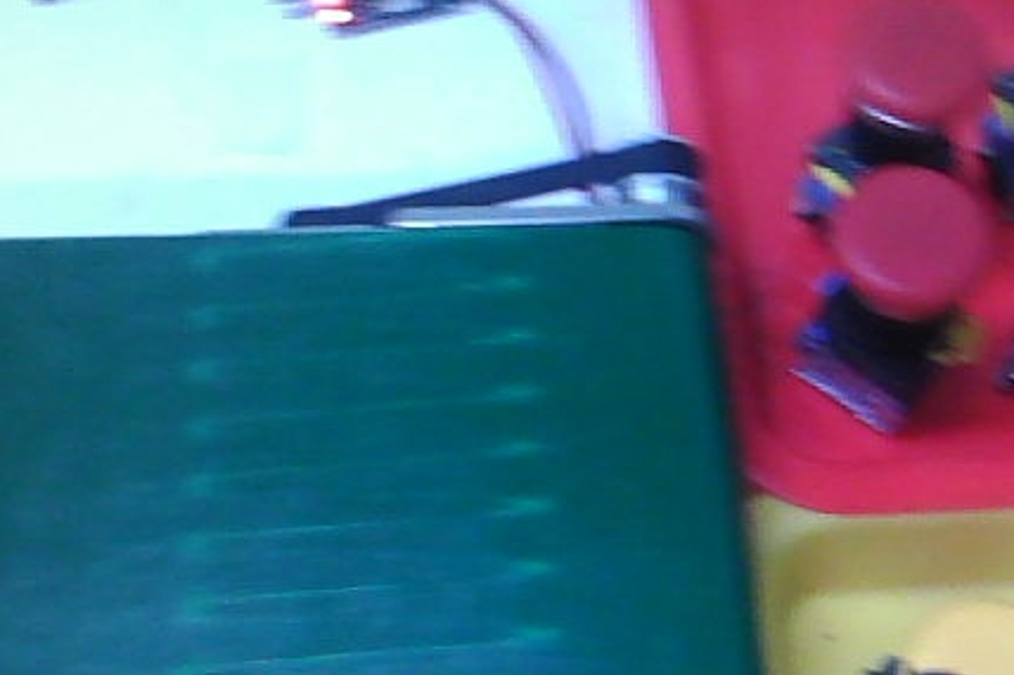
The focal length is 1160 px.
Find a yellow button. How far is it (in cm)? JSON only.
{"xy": [998, 645], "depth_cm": 23.9}
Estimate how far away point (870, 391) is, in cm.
32.3
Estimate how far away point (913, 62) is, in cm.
29.6
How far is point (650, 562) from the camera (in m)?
0.255
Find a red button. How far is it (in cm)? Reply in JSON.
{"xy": [913, 230], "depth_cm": 27.6}
